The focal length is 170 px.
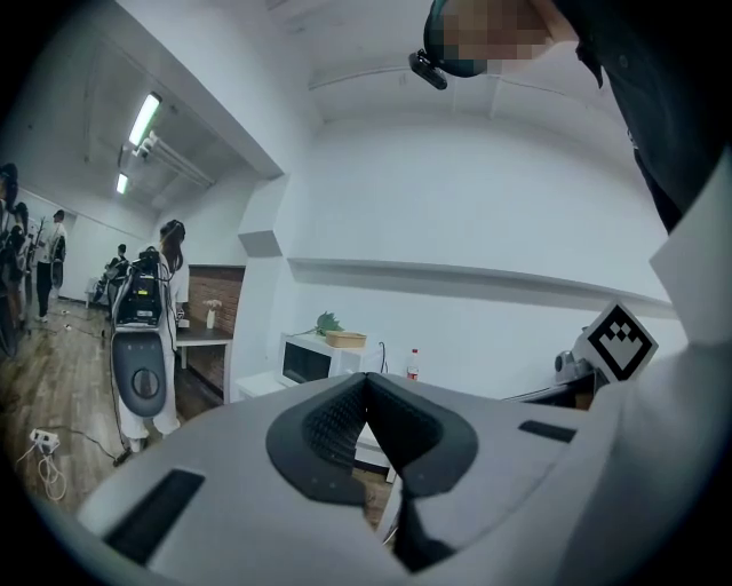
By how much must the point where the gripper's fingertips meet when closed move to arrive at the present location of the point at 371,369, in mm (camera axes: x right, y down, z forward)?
(6, 211, 441)

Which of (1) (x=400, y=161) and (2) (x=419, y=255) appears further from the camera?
(1) (x=400, y=161)

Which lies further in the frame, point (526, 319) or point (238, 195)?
point (238, 195)

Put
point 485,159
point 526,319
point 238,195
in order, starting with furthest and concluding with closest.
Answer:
point 238,195
point 485,159
point 526,319

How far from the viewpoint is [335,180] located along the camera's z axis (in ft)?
3.85

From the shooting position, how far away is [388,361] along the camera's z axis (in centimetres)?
97.6

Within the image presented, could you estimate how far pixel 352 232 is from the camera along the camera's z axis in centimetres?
103.6

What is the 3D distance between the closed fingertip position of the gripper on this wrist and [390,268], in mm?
977

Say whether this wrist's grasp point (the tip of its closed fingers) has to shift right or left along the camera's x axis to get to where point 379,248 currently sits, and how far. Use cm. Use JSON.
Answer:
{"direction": "right", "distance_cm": 6.3}

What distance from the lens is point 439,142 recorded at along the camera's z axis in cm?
103.1

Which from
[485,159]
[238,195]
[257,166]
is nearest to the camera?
[485,159]

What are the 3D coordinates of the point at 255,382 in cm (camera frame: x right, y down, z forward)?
(-50.1, 41.6, 64.5)

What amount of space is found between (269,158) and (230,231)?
2.961 ft

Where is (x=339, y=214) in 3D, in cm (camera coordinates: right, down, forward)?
(-18.6, -51.3, 109.4)

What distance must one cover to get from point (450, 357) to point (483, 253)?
2.002 ft

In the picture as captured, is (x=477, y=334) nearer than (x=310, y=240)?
Yes

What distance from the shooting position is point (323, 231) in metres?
1.10

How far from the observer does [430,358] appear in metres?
0.92

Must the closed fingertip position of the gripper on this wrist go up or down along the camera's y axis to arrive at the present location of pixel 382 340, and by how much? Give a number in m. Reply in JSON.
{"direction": "down", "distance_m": 0.244}

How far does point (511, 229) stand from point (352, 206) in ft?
3.29

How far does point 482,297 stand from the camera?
2.968ft

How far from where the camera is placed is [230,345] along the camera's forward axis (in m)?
1.26

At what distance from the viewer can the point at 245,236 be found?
107.2 cm

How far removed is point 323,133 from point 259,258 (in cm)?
144.2

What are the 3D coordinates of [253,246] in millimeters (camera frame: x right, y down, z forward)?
(-840, -328, 1124)

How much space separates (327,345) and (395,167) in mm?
1222

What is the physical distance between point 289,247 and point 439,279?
1017 mm
